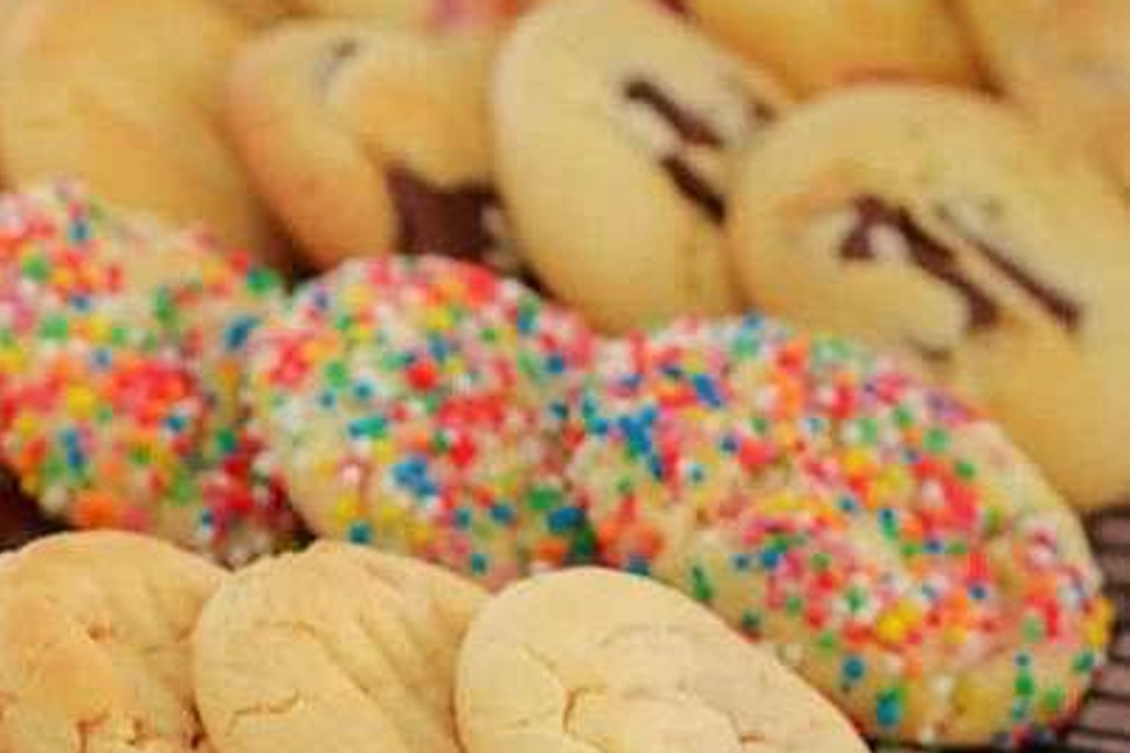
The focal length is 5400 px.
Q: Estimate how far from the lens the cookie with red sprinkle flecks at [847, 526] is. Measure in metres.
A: 0.644 m
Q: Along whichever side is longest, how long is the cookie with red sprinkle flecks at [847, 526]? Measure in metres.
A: 0.069 m
